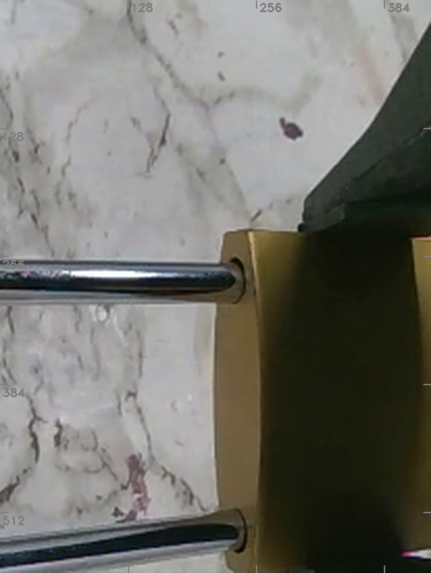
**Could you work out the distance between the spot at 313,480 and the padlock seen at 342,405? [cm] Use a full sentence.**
The actual distance between the spot at 313,480 and the padlock seen at 342,405 is close to 1.3 cm.

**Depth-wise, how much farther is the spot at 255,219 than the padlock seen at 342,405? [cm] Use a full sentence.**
The front-to-back separation from the padlock seen at 342,405 back to the spot at 255,219 is 13.7 cm.

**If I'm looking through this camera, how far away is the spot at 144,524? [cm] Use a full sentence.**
Relative to the camera, the spot at 144,524 sits at a depth of 13.1 cm.

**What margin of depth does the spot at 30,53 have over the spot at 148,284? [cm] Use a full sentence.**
The front-to-back separation from the spot at 148,284 back to the spot at 30,53 is 12.2 cm.

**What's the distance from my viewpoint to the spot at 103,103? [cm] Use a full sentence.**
The camera depth at the spot at 103,103 is 25.8 cm.

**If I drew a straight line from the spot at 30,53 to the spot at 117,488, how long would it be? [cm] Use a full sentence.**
The distance separating the spot at 30,53 and the spot at 117,488 is roughly 13.3 cm.

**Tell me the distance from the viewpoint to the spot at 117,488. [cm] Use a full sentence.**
The camera depth at the spot at 117,488 is 21.4 cm.

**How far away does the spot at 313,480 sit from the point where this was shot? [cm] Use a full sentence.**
The distance from the camera to the spot at 313,480 comes out to 13.2 cm.

